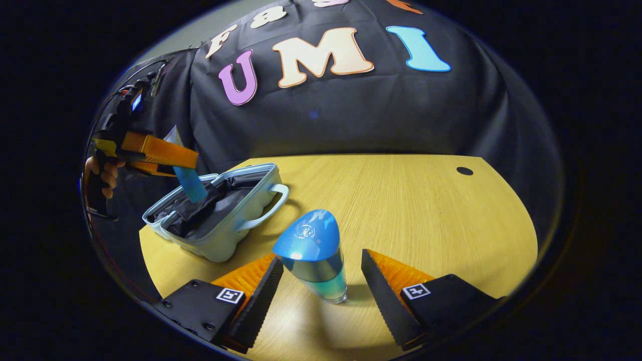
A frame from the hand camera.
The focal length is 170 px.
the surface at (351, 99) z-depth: 47.5 cm.
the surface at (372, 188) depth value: 37.0 cm.
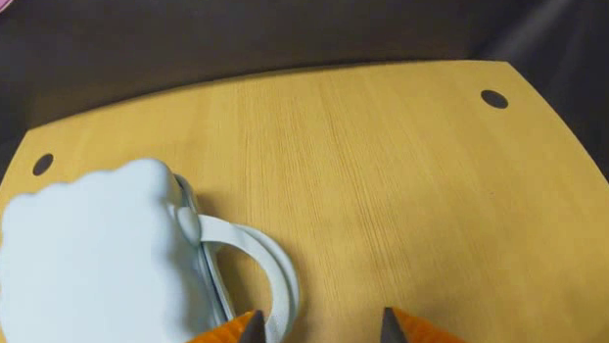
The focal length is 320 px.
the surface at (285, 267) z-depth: 27.7 cm.
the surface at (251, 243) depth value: 27.2 cm.
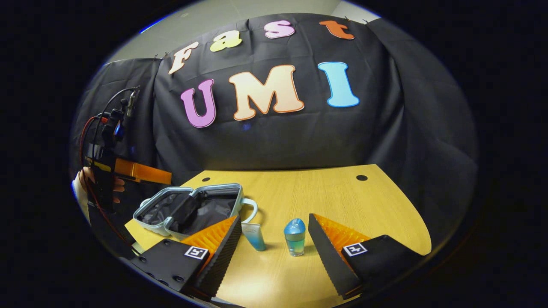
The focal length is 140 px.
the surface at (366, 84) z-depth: 48.1 cm.
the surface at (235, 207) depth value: 40.3 cm.
